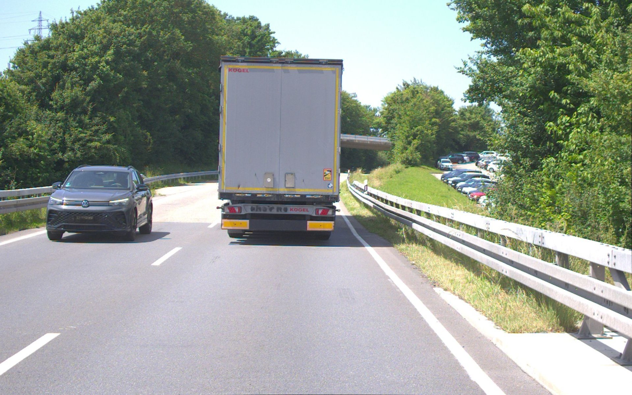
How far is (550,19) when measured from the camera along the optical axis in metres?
26.9

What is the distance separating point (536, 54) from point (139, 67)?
173ft

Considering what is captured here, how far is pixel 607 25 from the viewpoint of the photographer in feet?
83.8

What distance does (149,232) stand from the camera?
25437 mm

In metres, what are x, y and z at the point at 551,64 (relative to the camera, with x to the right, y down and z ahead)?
(5.62, -3.03, 26.65)

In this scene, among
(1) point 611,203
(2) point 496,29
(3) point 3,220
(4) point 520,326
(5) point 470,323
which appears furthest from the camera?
(2) point 496,29

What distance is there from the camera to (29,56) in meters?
71.9

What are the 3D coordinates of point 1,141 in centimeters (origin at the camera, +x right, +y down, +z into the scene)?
(-1732, -289, 6243)

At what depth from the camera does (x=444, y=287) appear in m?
14.9

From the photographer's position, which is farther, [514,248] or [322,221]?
[322,221]

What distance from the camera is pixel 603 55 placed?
24.7 metres

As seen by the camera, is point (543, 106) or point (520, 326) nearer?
point (520, 326)

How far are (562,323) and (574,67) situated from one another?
1776 centimetres

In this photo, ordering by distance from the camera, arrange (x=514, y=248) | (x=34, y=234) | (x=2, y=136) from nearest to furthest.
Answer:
(x=514, y=248) → (x=34, y=234) → (x=2, y=136)

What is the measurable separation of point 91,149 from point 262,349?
200 feet

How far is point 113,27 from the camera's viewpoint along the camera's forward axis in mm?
74898

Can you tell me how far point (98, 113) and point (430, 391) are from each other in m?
64.0

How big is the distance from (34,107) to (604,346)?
197ft

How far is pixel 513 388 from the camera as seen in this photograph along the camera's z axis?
795 cm

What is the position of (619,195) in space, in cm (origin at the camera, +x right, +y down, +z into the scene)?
(591, 3, 2177)

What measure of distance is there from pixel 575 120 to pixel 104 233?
11.2 metres

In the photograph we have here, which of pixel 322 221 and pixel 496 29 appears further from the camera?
pixel 496 29

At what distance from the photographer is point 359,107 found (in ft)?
75.5
